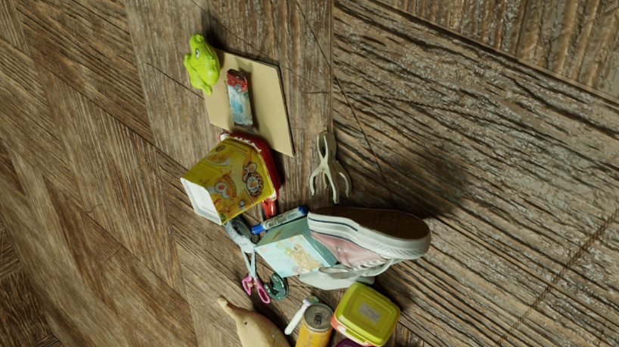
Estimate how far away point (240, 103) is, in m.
1.04
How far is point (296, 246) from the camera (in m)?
1.11
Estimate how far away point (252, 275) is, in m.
1.37
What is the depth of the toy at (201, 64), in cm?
107.2
